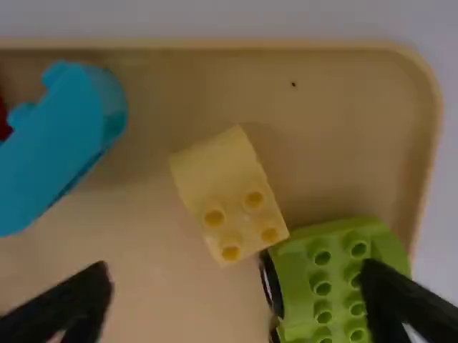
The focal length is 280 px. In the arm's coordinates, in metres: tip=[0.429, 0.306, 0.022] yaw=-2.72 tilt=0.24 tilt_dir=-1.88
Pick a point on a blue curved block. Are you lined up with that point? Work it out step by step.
Blue curved block: pixel (64, 132)
Spot straight below the gripper: (228, 247)
Error right in the picture ≈ -0.049 m
Error up in the picture ≈ 0.049 m
Picture right, in the arm's axes = (cos(yaw), sin(yaw)) = (cos(-2.72), sin(-2.72)) = (-0.912, -0.409)
Picture up, in the arm's axes = (-sin(yaw), cos(yaw)) = (0.409, -0.912)
Move = error right × picture right + error up × picture up = -0.049 × (-0.912, -0.409) + 0.049 × (0.409, -0.912) = (0.065, -0.025) m
Target = tip + move = (0.429, 0.306) + (0.065, -0.025) = (0.494, 0.281) m
Length of the move = √(0.065² + (-0.025)²) = 0.070 m
Lined up (within 0.02 m)? 0.070 ≥ 0.02, so no
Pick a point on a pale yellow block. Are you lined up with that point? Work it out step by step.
Pale yellow block: pixel (220, 178)
Spot straight below the gripper: (228, 247)
Error right in the picture ≈ -0.003 m
Error up in the picture ≈ 0.029 m
Picture right, in the arm's axes = (cos(yaw), sin(yaw)) = (cos(-2.72), sin(-2.72)) = (-0.912, -0.409)
Picture up, in the arm's axes = (-sin(yaw), cos(yaw)) = (0.409, -0.912)
Move = error right × picture right + error up × picture up = -0.003 × (-0.912, -0.409) + 0.029 × (0.409, -0.912) = (0.015, -0.025) m
Target = tip + move = (0.429, 0.306) + (0.015, -0.025) = (0.444, 0.281) m
Length of the move = √(0.015² + (-0.025)²) = 0.029 m
Lined up (within 0.02 m)? 0.029 ≥ 0.02, so no
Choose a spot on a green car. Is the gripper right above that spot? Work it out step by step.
Green car: pixel (310, 269)
Spot straight below the gripper: (228, 247)
Error right in the picture ≈ 0.036 m
Error up in the picture ≈ -0.014 m
Picture right, in the arm's axes = (cos(yaw), sin(yaw)) = (cos(-2.72), sin(-2.72)) = (-0.912, -0.409)
Picture up, in the arm's axes = (-sin(yaw), cos(yaw)) = (0.409, -0.912)
Move = error right × picture right + error up × picture up = 0.036 × (-0.912, -0.409) + (-0.014) × (0.409, -0.912) = (-0.039, -0.002) m
Target = tip + move = (0.429, 0.306) + (-0.039, -0.002) = (0.390, 0.304) m
Length of the move = √((-0.039)² + (-0.002)²) = 0.039 m
Lined up (within 0.02 m)? 0.039 ≥ 0.02, so no
